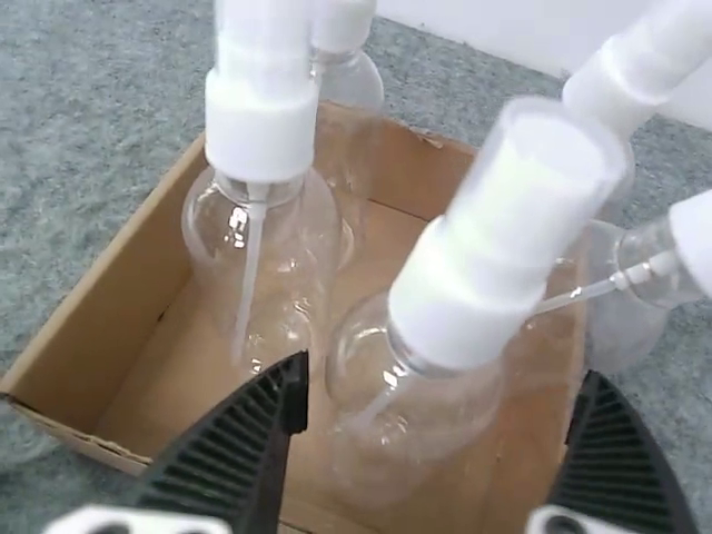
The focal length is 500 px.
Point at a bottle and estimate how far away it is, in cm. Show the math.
Pixel: (260, 216)
Edges: (193, 186), (327, 186)
Apparent span = 327 - 193 = 134 px
Physical span: about 3.4 cm
Depth = focal length * physical span / apparent span = 500 * 3.4 / 134 = 12.7 cm
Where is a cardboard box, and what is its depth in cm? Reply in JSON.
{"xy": [127, 364], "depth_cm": 18.1}
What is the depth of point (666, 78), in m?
0.12
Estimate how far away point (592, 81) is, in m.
0.13
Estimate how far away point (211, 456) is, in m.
0.09
